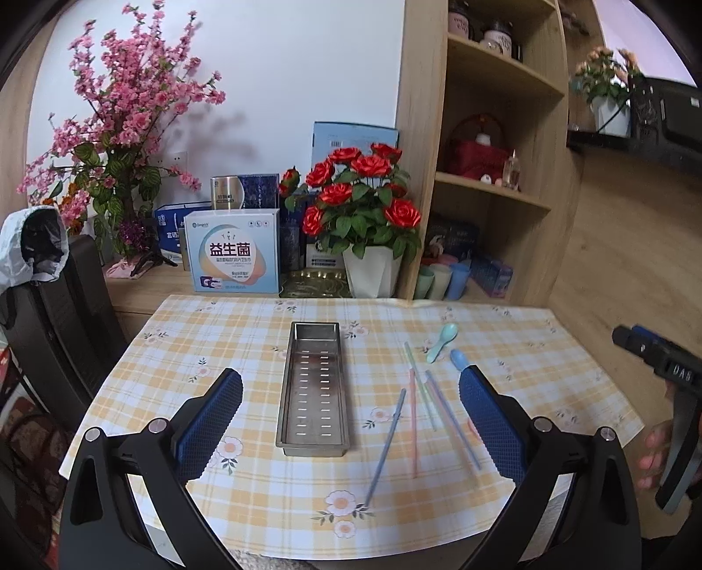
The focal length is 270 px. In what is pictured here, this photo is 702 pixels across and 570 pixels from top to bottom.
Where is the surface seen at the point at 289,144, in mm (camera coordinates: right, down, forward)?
(-210, -516, 829)

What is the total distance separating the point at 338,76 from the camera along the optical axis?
0.715 meters

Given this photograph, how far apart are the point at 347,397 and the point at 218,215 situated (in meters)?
0.561

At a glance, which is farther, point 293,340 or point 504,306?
point 504,306

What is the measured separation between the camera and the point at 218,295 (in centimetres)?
74.1

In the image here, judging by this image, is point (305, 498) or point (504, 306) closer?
point (305, 498)

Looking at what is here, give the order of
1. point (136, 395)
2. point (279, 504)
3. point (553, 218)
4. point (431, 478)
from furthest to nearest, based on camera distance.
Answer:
1. point (553, 218)
2. point (136, 395)
3. point (431, 478)
4. point (279, 504)

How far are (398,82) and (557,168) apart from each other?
60.7 centimetres

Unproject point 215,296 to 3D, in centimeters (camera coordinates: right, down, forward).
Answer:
(-40.0, 1.6, 74.0)

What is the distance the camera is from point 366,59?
68.5cm

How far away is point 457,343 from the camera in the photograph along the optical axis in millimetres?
586

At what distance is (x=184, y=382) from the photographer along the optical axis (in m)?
0.405

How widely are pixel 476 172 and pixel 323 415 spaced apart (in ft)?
2.675

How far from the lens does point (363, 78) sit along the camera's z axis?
2.373 ft

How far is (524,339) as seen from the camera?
615 mm

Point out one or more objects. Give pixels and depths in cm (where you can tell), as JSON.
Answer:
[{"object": "black chair", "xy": [57, 307]}, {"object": "perforated steel tray", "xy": [314, 386], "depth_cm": 45.0}, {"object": "checked tablecloth", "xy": [219, 333], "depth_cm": 54.6}]

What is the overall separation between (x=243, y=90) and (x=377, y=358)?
96.4 cm

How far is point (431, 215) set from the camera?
0.864 metres
